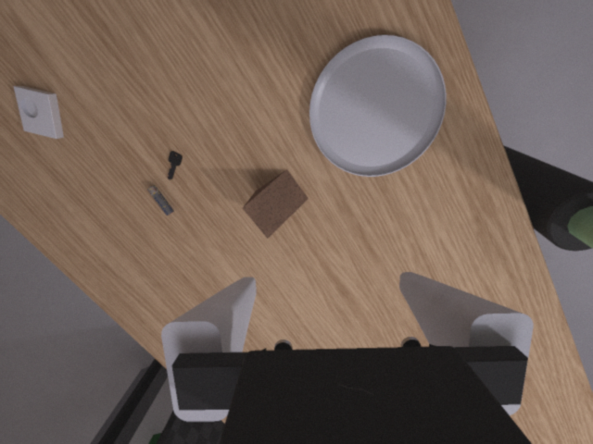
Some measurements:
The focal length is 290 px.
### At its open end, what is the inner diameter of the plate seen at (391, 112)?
0.160 m

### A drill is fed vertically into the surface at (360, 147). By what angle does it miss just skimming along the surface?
90°

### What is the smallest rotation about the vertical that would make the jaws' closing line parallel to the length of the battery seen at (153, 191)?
64°

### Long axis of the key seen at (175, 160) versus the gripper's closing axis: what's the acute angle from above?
61°

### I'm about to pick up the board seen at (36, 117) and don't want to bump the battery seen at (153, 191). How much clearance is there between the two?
0.146 m

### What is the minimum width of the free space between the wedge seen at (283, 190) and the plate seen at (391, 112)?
0.058 m

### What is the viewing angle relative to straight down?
28°

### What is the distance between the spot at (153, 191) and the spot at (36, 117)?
0.191 m

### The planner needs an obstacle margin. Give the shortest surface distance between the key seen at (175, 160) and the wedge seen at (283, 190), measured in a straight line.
0.119 m

